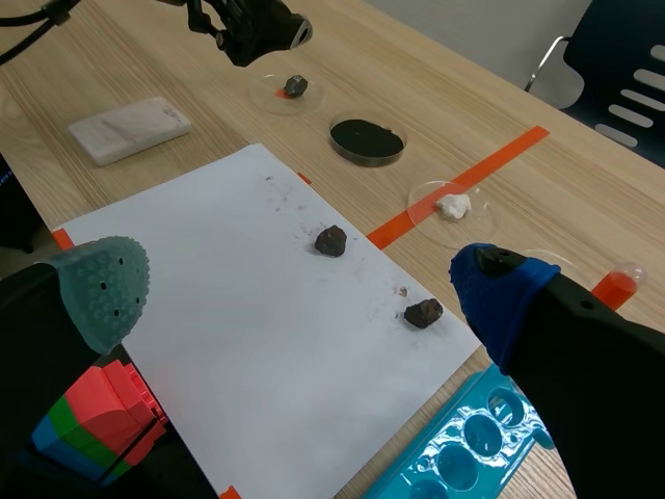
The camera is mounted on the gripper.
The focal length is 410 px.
depth of the surface at (227, 186): 39.2cm
the surface at (60, 285) ↔ the surface at (292, 194) distance: 32.0cm
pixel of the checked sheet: Checked sheet not found
